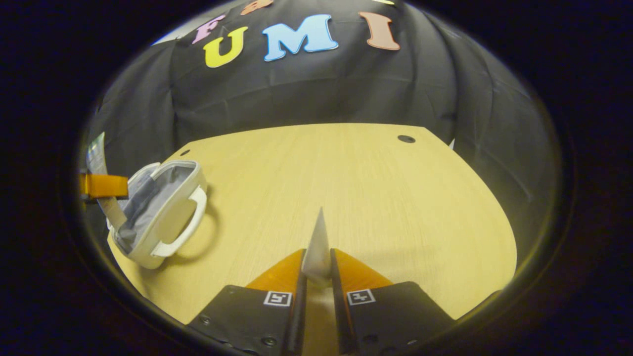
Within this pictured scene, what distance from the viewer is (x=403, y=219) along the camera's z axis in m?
0.204

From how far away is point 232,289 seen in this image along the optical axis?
0.063 meters

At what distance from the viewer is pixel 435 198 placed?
222 millimetres

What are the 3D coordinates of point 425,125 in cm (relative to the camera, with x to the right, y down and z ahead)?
(48.5, -29.3, 55.3)

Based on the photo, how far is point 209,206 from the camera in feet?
0.866

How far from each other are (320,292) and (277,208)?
163 mm

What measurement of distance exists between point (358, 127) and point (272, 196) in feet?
1.326

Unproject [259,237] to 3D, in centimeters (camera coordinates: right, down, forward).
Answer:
(-8.6, 9.1, 20.6)

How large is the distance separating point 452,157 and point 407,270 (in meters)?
0.370

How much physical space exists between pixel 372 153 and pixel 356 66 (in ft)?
1.552

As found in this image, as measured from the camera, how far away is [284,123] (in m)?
0.695

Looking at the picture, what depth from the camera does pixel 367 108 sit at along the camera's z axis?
0.578 meters

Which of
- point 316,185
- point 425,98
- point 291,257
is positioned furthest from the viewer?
point 425,98

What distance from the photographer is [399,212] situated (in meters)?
0.215

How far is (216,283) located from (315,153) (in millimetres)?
369

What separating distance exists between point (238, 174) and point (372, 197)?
30.2 centimetres

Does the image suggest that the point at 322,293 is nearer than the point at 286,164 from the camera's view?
Yes

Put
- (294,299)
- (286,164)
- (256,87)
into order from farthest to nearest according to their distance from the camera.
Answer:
(256,87) → (286,164) → (294,299)

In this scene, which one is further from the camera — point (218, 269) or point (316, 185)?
point (316, 185)

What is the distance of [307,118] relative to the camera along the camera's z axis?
0.659 m

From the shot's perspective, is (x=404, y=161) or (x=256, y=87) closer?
(x=404, y=161)

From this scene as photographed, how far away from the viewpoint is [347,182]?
0.285 meters

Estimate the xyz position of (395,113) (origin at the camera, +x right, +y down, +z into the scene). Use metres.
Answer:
(0.335, -0.339, 0.563)
